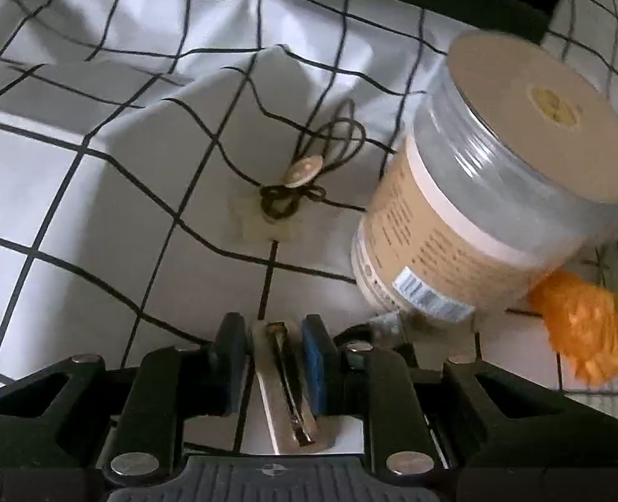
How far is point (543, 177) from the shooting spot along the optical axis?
0.111 metres

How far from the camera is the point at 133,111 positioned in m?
0.158

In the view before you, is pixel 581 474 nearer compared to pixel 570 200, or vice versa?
pixel 581 474

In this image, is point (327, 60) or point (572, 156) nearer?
point (572, 156)

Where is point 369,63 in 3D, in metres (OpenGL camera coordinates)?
(0.032, 0.095, -0.225)

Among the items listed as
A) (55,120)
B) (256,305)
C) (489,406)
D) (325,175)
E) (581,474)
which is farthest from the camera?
(325,175)

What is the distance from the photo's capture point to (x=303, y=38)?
221 millimetres

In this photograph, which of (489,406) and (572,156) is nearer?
(489,406)

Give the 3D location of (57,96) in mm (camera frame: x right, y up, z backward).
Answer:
(-95, 58, -153)

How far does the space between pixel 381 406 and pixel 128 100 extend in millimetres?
149

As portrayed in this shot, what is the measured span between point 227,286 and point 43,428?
0.377ft

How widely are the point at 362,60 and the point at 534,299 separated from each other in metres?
0.145

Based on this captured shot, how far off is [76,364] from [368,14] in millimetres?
225

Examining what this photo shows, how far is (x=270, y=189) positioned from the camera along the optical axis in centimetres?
19.9

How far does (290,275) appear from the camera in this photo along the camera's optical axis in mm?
189

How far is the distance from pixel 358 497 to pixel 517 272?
0.348ft

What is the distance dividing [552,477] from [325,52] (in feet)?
0.705

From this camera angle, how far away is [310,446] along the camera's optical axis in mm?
146

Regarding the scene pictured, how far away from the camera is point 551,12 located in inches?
6.04

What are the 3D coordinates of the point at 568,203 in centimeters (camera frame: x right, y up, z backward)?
(7.1, 1.2, -11.3)

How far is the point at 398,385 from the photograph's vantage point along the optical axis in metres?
0.086

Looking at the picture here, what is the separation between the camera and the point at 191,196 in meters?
0.172

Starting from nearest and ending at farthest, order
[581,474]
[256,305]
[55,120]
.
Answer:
[581,474] < [55,120] < [256,305]
